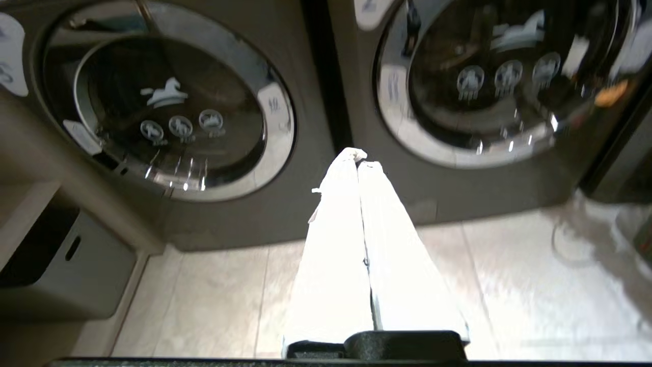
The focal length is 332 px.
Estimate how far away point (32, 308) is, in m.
1.003
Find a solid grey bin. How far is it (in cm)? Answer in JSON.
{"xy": [61, 269], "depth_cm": 92.5}
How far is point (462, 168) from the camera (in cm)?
91.8
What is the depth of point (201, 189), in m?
0.934
